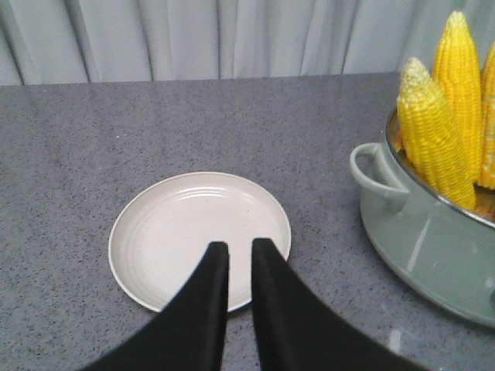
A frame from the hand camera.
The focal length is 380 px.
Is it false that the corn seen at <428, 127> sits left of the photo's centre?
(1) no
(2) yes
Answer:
2
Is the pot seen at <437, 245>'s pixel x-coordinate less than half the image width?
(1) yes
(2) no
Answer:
2
